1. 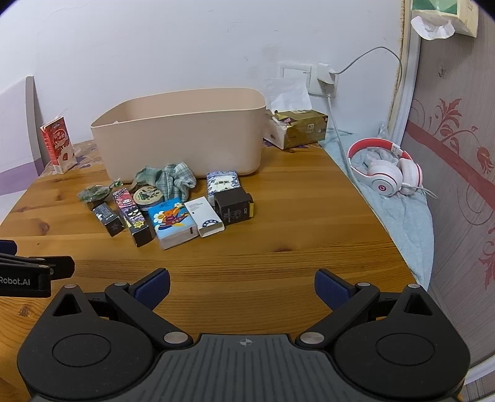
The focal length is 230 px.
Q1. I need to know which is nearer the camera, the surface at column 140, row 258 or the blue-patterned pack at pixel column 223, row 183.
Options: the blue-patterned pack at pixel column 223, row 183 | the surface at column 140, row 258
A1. the surface at column 140, row 258

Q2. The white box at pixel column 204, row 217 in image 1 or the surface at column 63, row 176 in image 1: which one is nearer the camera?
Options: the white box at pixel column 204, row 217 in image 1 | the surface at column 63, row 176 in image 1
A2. the white box at pixel column 204, row 217 in image 1

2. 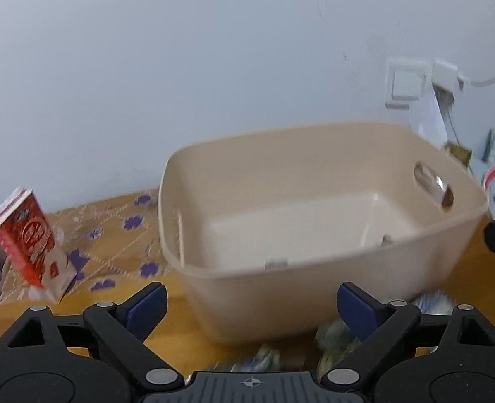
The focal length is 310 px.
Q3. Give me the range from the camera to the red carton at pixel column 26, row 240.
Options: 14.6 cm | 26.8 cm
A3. 26.8 cm

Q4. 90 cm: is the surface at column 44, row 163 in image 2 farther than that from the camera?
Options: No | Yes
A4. No

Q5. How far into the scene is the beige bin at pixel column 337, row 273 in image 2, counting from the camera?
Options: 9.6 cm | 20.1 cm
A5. 20.1 cm

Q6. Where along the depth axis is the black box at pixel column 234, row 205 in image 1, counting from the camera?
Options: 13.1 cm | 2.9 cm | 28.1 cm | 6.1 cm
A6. 28.1 cm

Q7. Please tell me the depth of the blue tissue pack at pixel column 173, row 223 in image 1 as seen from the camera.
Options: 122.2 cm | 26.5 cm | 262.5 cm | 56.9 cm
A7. 26.5 cm

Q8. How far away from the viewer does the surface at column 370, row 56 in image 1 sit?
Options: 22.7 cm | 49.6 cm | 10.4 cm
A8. 49.6 cm

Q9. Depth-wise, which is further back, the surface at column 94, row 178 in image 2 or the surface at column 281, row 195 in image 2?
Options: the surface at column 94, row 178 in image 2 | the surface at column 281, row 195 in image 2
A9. the surface at column 94, row 178 in image 2

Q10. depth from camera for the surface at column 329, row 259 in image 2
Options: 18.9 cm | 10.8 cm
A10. 18.9 cm

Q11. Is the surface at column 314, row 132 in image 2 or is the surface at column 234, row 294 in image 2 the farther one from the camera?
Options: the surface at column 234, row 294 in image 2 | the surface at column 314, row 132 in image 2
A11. the surface at column 314, row 132 in image 2

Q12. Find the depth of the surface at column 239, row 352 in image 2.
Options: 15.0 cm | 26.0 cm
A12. 26.0 cm

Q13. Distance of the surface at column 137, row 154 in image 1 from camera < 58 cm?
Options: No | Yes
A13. Yes

